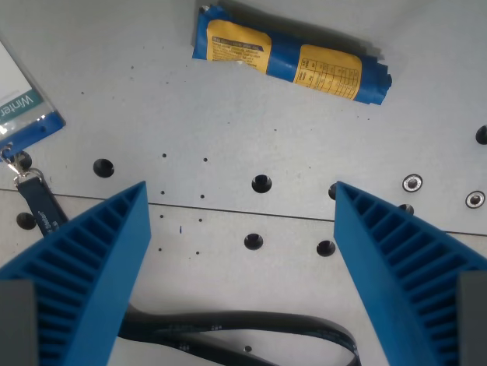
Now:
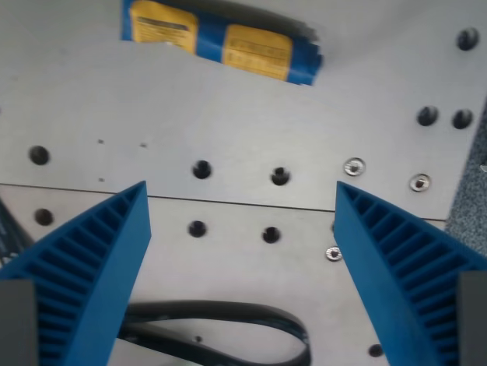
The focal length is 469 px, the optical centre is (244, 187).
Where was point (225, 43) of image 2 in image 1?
[298, 63]
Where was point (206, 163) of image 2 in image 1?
[266, 177]
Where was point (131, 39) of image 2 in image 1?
[203, 58]
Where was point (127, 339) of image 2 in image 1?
[180, 349]
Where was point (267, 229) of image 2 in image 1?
[321, 242]
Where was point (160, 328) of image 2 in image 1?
[212, 338]
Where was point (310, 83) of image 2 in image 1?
[378, 102]
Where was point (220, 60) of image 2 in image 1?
[291, 79]
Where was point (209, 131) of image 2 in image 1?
[271, 146]
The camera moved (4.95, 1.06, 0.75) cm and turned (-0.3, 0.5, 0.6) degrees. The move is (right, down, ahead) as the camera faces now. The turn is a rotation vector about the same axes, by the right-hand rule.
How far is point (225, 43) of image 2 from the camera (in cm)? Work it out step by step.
Same point in image 1: (298, 63)
Lens distortion: small
Without the rotation = (298, 63) rotated by (0.3, -0.5, -0.6) degrees = (293, 60)
Parallax in x = 293 - 225 = 68 px
Pixels from centre = 293 - 244 = 49 px
Depth = (focal length · move right - pixels from centre · move ahead) / parallax = (469 · 4.95 - 49 · 0.75) / 68 = (2321.55 - 36.75) / 68 = 2284.8 / 68 = 33.6 cm
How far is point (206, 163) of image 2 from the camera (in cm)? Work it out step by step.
Same point in image 1: (266, 177)
Lens distortion: small
Without the rotation = (266, 177) rotated by (0.3, -0.5, -0.6) degrees = (262, 174)
Parallax in x = 262 - 206 = 56 px
Pixels from centre = 262 - 244 = 18 px
Depth = (focal length · move right - pixels from centre · move ahead) / parallax = (469 · 4.95 - 18 · 0.75) / 56 = (2321.55 - 13.5) / 56 = 2308.05 / 56 = 41.2 cm
